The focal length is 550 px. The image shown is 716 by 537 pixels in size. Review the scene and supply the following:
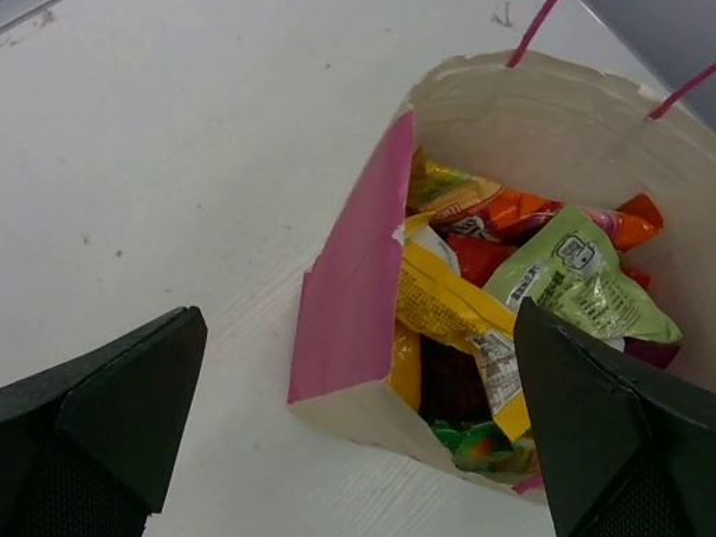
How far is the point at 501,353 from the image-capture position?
264mm

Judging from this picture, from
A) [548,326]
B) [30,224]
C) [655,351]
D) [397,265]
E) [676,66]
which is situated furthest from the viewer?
[676,66]

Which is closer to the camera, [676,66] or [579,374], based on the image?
[579,374]

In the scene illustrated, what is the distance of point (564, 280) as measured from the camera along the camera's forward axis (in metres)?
0.29

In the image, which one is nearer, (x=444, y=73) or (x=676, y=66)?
(x=444, y=73)

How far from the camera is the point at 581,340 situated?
0.11 metres

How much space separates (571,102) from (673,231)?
0.313 feet

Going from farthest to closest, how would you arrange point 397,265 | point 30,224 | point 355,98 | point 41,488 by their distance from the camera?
point 355,98
point 30,224
point 397,265
point 41,488

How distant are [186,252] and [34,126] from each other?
0.512ft

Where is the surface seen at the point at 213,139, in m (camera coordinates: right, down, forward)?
(-0.122, -0.109, 0.462)

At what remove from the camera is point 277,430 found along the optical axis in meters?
0.42

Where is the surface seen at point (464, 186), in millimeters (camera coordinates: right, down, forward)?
(57, -44, 287)

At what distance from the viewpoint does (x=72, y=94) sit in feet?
1.47

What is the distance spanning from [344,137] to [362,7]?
0.14 metres

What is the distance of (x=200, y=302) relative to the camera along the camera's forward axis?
43.0cm

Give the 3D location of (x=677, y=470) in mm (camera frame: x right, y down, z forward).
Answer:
(44, 28, 73)

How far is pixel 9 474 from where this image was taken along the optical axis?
0.08m

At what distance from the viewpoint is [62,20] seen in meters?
0.46

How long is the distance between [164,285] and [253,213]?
0.09 m

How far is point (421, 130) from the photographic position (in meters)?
0.27

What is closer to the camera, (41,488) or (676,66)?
(41,488)

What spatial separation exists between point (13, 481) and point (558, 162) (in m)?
0.28

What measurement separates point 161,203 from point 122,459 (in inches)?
14.26
